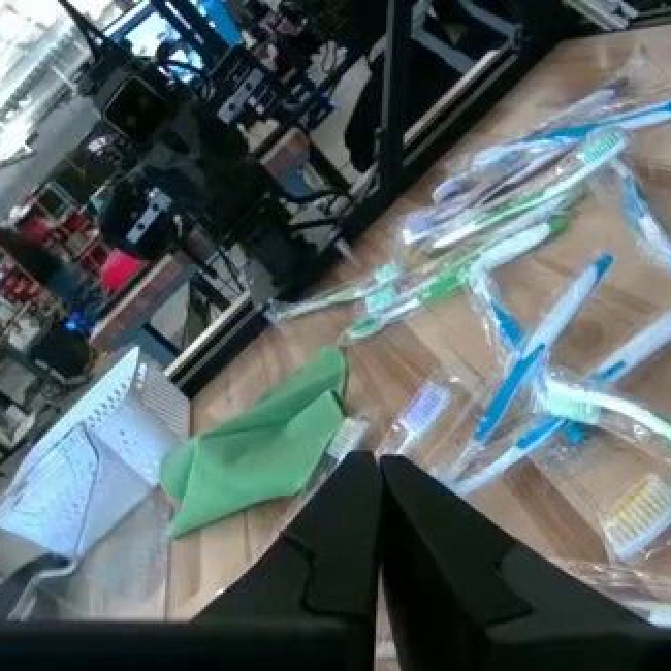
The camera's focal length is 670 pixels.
Prompt: Can you see if the toothbrush near column 574, row 401 is left of the fingertips?
[1] No [2] Yes
Response: 1

Prompt: From fingertips to the green cloth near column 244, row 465, what's the distance?
[1] 184 mm [2] 391 mm [3] 832 mm [4] 86 mm
Response: 2

Prompt: How far must the end effector move forward until its tips are level with the toothbrush near column 574, row 401?
[1] 368 mm [2] 186 mm
Response: 2

